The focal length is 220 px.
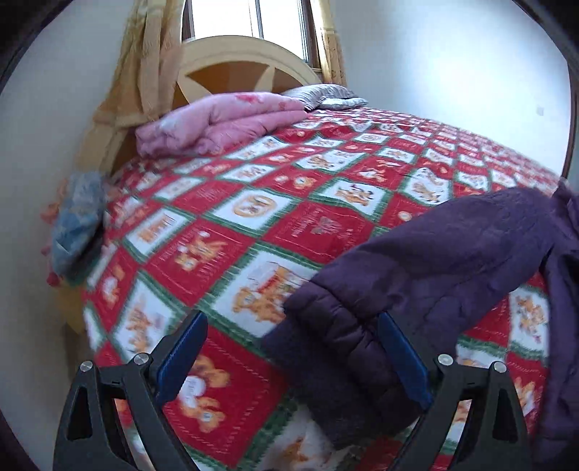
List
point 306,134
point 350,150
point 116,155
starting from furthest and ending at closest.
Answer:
point 116,155 > point 306,134 > point 350,150

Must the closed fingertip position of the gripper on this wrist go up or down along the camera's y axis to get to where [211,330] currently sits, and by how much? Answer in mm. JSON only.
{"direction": "down", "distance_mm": 23}

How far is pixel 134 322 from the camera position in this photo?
16.2cm

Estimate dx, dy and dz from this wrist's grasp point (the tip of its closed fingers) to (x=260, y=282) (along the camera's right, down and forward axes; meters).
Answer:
(-0.025, -0.009, 0.046)

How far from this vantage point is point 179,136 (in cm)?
46.1

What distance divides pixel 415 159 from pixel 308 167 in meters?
0.254

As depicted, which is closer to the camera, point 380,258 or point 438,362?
point 438,362

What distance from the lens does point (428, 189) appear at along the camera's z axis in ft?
0.984

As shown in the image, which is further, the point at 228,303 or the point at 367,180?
the point at 367,180

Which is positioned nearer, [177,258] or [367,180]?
[177,258]

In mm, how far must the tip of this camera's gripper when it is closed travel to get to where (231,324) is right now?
51

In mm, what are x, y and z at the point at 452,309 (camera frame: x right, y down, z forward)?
(104, 38, 113)

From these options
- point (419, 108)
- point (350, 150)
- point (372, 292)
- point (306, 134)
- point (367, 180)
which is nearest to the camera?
point (372, 292)

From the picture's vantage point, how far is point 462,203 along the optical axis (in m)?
0.190

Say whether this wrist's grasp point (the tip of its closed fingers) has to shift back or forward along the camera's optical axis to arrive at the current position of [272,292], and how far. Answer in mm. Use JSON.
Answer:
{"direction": "forward", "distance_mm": 38}

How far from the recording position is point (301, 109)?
0.753 meters

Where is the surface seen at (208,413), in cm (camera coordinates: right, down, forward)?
(-5.2, 10.1, 10.5)

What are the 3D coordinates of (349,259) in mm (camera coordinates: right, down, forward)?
(34, 6, 131)

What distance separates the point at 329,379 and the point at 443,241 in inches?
4.99

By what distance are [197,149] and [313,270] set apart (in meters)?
0.518

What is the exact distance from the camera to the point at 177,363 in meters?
0.070

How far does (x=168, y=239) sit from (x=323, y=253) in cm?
17.5

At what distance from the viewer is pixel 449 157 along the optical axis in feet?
1.444

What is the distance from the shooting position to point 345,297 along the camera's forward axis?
4.32 inches

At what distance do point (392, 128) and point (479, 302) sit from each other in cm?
71.2

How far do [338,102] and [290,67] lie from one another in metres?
0.496

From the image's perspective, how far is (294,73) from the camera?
1.170 m
